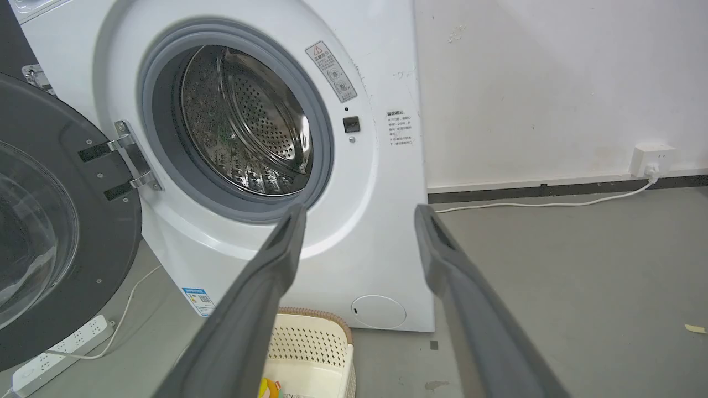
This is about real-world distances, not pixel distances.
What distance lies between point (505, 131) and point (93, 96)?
0.98 m

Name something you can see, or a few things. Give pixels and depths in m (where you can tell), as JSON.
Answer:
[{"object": "white washing machine", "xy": [387, 232], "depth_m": 0.443}, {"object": "white power strip", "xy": [61, 346]}, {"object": "cream basket", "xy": [326, 337], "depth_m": 0.528}]

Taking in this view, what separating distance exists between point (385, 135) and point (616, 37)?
0.78m

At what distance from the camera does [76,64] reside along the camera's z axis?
15.86 inches

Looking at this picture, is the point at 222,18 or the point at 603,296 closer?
the point at 222,18

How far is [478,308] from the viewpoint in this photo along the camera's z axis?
0.07 metres

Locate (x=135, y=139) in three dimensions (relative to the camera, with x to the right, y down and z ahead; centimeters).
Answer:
(-38.1, -9.8, 47.2)

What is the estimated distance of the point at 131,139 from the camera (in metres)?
0.47

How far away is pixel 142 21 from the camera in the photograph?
1.205 ft

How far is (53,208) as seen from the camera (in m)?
0.40

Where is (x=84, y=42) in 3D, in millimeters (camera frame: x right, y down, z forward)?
(-396, -226, 382)

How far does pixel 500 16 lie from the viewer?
68.6 cm

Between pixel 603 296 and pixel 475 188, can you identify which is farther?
pixel 475 188

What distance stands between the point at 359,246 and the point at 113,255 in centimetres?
43.7

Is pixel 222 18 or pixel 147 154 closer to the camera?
pixel 222 18

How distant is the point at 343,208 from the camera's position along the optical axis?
17.97 inches

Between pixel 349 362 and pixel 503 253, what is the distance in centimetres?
54.5

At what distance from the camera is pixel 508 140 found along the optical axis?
32.89 inches
